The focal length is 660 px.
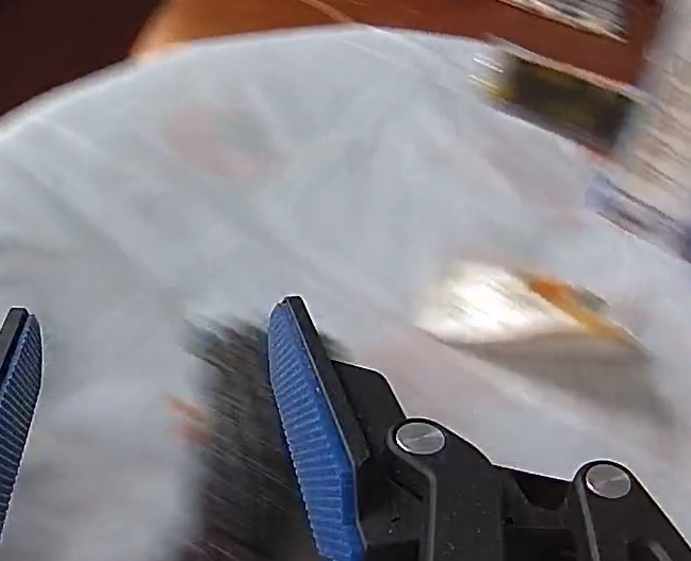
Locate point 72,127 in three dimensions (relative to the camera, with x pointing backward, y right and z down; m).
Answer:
(-0.293, -0.131, -0.074)

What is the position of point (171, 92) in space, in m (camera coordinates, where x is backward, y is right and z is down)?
(-0.329, -0.091, -0.100)

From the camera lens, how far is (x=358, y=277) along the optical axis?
27.7 centimetres

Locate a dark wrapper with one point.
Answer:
[232, 555]

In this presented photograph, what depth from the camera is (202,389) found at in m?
0.224

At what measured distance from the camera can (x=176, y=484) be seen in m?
0.197

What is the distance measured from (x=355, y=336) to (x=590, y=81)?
249 millimetres

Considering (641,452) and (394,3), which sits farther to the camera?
(394,3)

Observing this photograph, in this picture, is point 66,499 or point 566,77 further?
point 566,77

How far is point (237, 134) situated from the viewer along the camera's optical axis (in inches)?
12.56

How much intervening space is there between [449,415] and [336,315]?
0.198 ft

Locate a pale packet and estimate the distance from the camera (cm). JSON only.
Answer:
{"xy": [520, 310], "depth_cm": 26.3}

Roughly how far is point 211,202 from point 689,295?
9.86 inches

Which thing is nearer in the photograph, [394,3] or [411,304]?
[411,304]

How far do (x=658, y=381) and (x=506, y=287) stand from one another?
87mm

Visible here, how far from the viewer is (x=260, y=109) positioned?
33.7cm

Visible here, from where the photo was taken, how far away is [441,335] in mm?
264

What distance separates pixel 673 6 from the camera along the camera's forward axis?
10.75 inches

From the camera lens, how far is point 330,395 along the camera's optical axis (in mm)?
91
